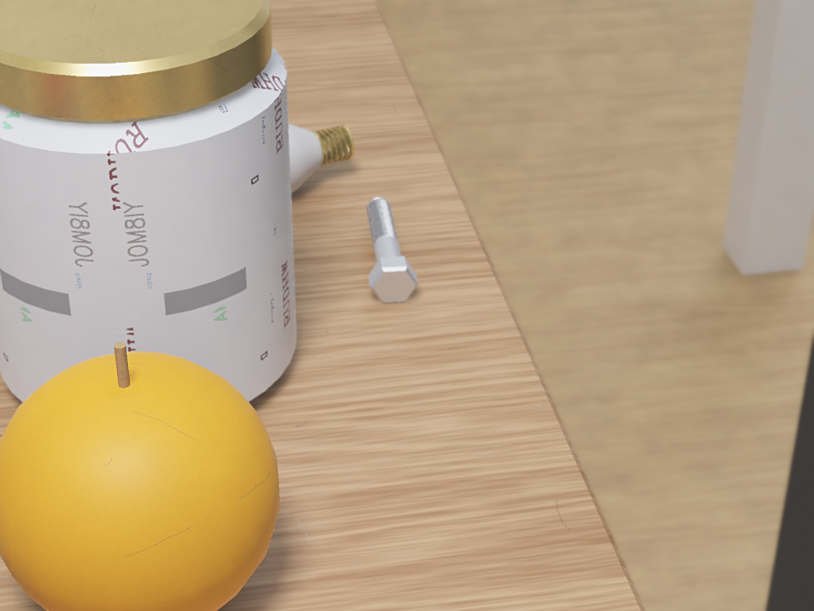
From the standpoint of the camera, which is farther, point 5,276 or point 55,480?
point 5,276

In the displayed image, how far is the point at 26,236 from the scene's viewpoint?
38.8 cm

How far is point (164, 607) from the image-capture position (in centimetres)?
33.5

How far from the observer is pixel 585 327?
2.09 meters

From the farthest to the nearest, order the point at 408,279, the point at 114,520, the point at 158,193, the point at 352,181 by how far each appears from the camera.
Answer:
the point at 352,181 → the point at 408,279 → the point at 158,193 → the point at 114,520

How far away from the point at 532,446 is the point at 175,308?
99mm

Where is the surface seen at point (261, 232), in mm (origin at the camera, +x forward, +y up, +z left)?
(404, 18, 37)

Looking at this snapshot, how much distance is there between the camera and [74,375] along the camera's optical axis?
346 millimetres

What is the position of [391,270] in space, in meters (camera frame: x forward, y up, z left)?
(0.469, 0.010, 0.005)

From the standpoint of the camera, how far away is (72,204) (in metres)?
0.38

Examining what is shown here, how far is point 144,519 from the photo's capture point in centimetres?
32.6

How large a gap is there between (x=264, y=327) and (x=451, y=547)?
0.08 metres

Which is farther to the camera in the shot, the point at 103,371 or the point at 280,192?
the point at 280,192

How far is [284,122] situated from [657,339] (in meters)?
1.70

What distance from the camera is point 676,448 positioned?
1.88 metres

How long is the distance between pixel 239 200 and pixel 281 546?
0.277 feet

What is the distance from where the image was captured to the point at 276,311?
1.386ft
